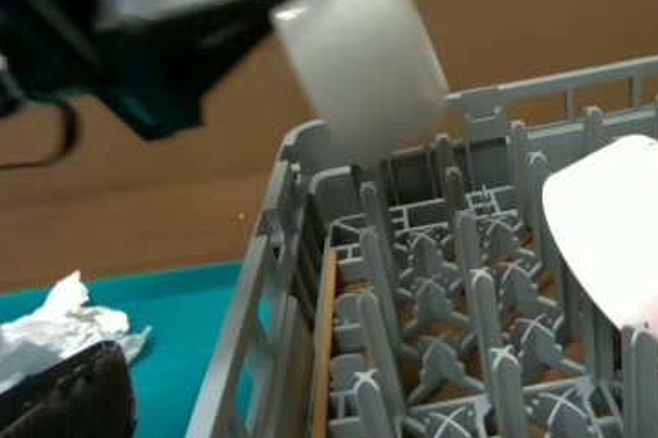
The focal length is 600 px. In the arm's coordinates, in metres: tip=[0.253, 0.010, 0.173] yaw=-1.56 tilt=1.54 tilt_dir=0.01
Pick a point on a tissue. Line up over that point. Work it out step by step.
Tissue: at (17, 349)
Where the gripper would land: below the picture
Gap right in the picture: about -0.287 m
Gap up in the picture: about 0.215 m
Picture right, in the arm's axes = (cos(yaw), sin(yaw)) = (cos(-1.56), sin(-1.56)) = (0.011, -1.000)
Picture up, in the arm's axes = (-sin(yaw), cos(yaw)) = (1.000, 0.011)
Move = gap right * picture right + gap up * picture up = -0.287 * (0.011, -1.000) + 0.215 * (1.000, 0.011) = (0.212, 0.289) m
New position = tip + move = (0.253, 0.010) + (0.212, 0.289) = (0.465, 0.299) m
Distance to move = sqrt(0.212^2 + 0.289^2) = 0.358 m
Lined up before the move (within 0.02 m)? 0.358 >= 0.02, so no
